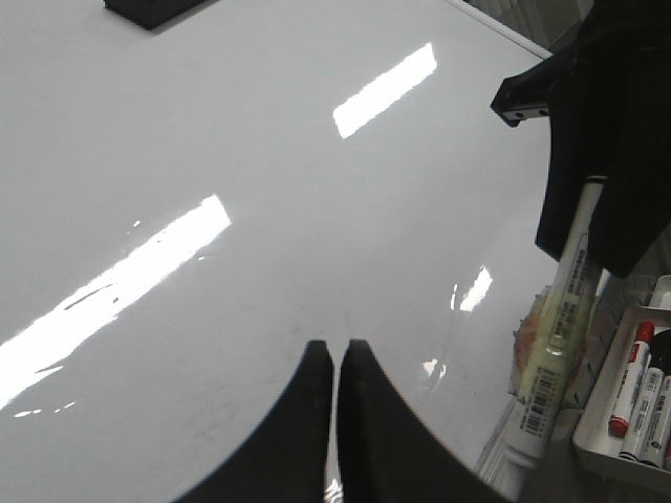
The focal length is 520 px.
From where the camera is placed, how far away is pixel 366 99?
456 mm

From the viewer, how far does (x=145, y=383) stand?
0.262 m

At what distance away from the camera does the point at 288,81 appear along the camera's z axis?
0.443 metres

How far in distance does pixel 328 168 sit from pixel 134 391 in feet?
0.676

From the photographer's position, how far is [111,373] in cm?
26.1

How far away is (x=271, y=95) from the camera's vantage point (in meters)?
0.425

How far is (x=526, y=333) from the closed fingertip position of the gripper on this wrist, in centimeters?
11.5

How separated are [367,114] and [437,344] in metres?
0.212

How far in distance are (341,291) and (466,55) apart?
34.0 centimetres

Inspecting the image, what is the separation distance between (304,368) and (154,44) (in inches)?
15.74

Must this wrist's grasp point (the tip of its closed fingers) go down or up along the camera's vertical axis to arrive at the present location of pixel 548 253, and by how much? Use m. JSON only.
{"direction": "up", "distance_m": 0.024}

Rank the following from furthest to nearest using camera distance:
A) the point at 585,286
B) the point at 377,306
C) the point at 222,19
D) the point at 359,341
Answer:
the point at 222,19 > the point at 377,306 > the point at 359,341 > the point at 585,286

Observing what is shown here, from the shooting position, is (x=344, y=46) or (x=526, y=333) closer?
(x=526, y=333)

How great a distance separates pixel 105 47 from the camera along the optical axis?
406mm

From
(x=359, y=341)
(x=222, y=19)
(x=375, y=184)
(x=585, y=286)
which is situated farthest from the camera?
(x=222, y=19)

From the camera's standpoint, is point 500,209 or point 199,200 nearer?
point 199,200

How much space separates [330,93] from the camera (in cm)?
44.8

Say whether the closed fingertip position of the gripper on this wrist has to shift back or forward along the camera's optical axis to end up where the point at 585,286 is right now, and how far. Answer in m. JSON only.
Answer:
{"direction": "forward", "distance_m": 0.074}

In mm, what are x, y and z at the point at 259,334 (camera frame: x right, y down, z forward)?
(-43, 59, 294)

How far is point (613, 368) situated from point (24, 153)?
1.718 feet

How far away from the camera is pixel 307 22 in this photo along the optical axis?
1.662ft

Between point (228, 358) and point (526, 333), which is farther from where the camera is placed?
point (228, 358)

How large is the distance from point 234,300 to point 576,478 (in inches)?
13.41

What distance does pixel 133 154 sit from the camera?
13.71 inches

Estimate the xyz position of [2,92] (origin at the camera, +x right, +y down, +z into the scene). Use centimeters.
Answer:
(-22.4, -9.3, 35.1)

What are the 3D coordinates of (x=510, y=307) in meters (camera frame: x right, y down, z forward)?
(0.119, 0.053, 0.355)

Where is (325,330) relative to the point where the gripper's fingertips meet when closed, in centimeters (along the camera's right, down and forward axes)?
(-0.6, 2.6, 19.0)
